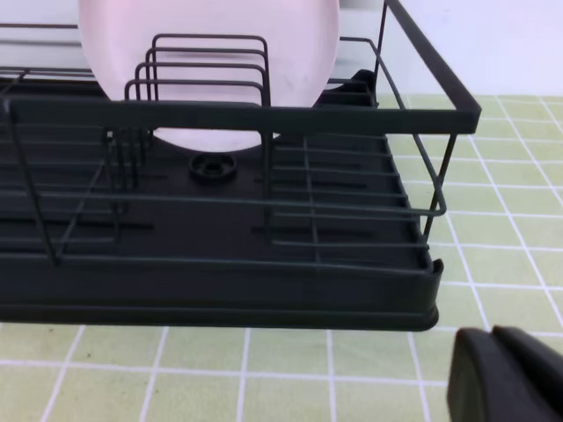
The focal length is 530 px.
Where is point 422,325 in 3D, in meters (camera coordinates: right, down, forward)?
(0.090, 0.059, 0.322)

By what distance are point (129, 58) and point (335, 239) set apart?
0.214 meters

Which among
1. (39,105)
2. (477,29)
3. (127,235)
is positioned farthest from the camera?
(477,29)

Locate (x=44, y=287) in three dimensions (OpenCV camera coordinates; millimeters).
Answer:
(-130, 34, 308)

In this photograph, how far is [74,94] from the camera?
52.6 cm

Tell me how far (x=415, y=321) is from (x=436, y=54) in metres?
0.155

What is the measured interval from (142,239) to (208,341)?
9.2 centimetres

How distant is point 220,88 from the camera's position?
431 mm

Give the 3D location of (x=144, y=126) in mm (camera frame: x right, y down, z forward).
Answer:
(-58, -46, 245)

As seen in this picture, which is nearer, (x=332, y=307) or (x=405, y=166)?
(x=332, y=307)

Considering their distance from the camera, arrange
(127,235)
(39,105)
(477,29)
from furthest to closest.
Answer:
(477,29) > (127,235) > (39,105)

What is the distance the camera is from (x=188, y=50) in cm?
42.1

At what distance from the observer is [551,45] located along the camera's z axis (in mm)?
545

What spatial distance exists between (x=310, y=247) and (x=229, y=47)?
0.590ft

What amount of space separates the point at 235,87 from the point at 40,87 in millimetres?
224

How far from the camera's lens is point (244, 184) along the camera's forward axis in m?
0.418

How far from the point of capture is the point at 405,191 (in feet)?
1.432

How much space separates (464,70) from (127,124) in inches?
16.99

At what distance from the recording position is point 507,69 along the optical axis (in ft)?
1.845

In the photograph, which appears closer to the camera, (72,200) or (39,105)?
(39,105)

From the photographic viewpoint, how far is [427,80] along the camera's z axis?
0.571 metres

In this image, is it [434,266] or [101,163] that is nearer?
[434,266]

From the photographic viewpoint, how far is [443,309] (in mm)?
339
